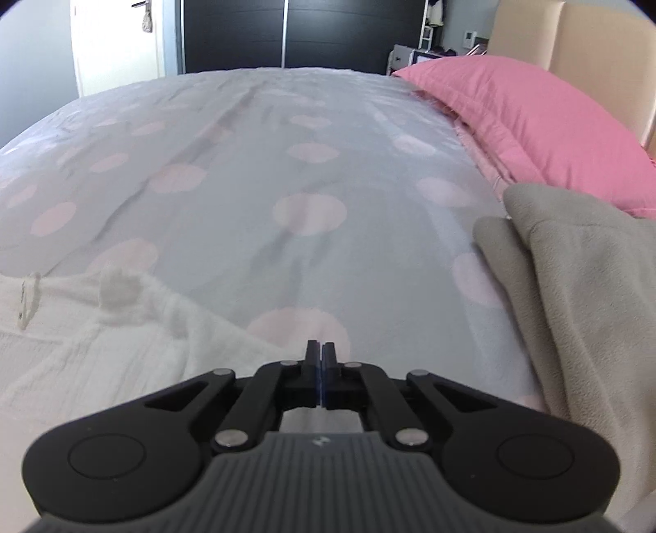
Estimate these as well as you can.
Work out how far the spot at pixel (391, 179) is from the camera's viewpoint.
35.8 cm
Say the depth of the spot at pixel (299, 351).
18.8 cm
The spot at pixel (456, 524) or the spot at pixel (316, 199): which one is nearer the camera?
the spot at pixel (456, 524)
